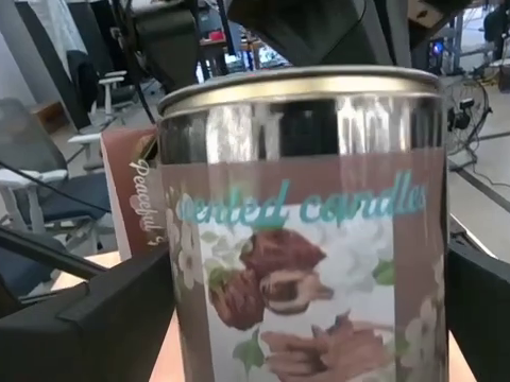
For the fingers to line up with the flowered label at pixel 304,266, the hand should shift 0.5 centimetres left.
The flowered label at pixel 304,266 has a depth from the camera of 6.9 centimetres.
